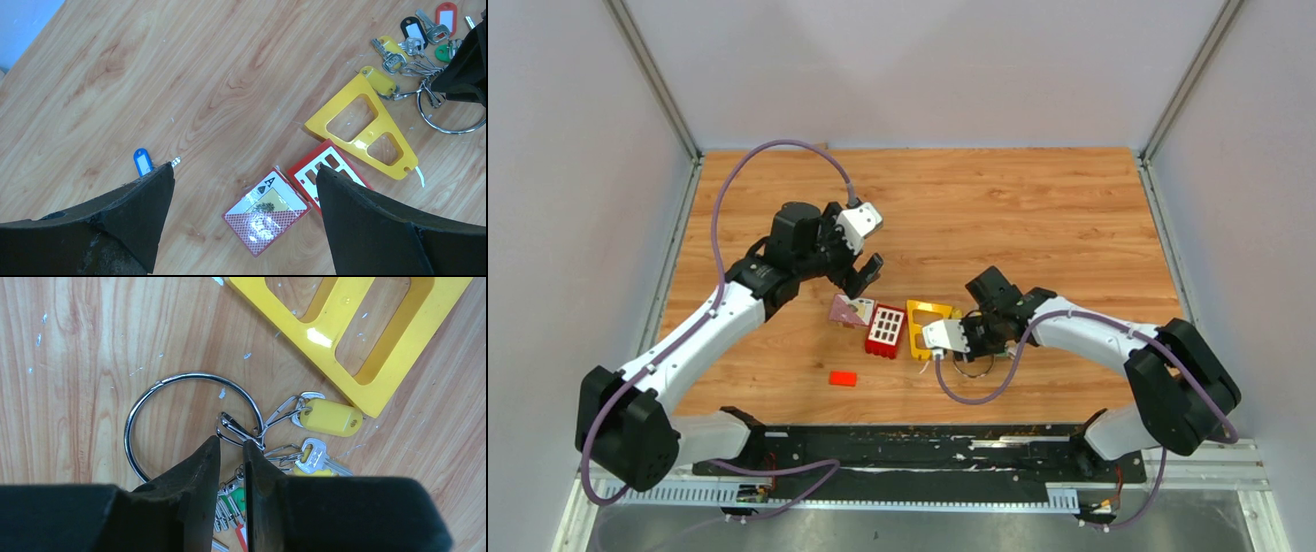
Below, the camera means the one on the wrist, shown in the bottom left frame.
**Question:** Is the keys seen at (312, 456) within a radius of 30 millimeters around the gripper fingertips? Write 1 for yes and 0 for no.
**Answer:** 0

